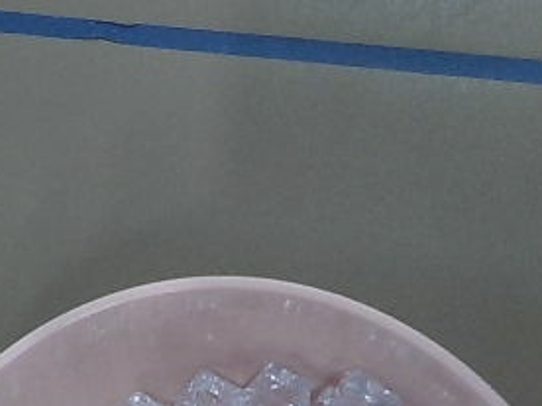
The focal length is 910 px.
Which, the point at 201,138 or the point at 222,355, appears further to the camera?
the point at 201,138

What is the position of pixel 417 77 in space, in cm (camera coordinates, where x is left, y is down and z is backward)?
(-5.9, -5.1, -36.7)

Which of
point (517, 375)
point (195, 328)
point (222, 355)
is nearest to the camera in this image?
point (195, 328)

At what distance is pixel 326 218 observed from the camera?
35.7 cm

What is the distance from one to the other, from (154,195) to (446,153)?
117 mm

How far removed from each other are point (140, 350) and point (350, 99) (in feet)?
0.452

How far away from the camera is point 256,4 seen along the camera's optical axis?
1.247 feet

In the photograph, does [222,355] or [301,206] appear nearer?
[222,355]

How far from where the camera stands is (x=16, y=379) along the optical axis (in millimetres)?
265

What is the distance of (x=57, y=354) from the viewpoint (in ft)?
0.880

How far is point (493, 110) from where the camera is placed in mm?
362

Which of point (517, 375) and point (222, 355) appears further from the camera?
point (517, 375)

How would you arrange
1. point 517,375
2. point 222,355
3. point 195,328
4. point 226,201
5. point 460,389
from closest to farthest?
point 460,389
point 195,328
point 222,355
point 517,375
point 226,201

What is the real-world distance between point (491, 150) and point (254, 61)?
0.102m

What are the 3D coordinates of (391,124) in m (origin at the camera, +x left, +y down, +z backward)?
(-0.048, -0.031, -0.364)

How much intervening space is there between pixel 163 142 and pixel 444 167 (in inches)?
4.44

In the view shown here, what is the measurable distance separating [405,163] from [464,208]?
0.028m

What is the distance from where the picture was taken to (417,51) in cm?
37.0

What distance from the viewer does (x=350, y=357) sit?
28.3 centimetres

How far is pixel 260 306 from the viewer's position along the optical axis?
0.266m

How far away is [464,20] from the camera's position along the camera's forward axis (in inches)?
14.61

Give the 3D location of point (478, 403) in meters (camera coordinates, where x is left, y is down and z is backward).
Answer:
(-0.056, 0.054, -0.252)
